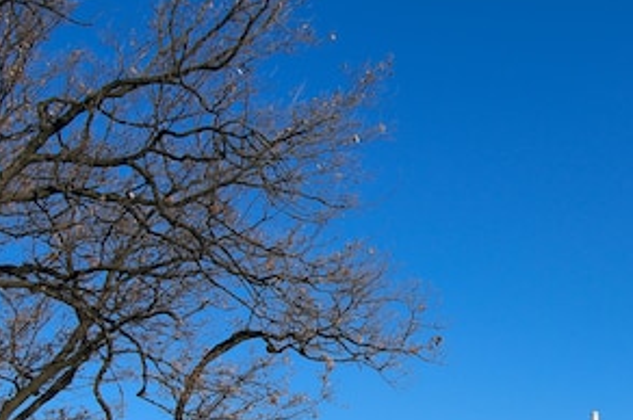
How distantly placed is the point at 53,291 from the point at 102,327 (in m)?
1.23

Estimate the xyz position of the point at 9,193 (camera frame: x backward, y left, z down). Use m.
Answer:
(-11.52, 2.84, -0.14)

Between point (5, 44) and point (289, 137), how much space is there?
2.97 metres

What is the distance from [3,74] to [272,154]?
2.77m

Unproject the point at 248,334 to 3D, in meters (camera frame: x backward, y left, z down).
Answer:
(-13.74, 0.77, 1.43)

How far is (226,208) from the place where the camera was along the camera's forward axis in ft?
40.0

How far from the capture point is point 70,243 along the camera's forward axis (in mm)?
12902

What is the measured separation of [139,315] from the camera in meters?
13.4

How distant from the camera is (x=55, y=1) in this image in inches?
473

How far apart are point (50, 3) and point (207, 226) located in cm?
261

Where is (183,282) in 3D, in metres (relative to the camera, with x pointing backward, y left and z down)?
(-13.55, 1.48, 0.82)

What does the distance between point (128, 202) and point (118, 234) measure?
83.8 inches

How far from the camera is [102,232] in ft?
44.1

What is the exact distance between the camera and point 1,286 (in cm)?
1164

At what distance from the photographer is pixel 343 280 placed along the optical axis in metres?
12.6

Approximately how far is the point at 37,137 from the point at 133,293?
10.0ft

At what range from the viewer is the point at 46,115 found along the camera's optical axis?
1182 centimetres

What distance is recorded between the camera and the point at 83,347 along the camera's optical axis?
14.3 meters
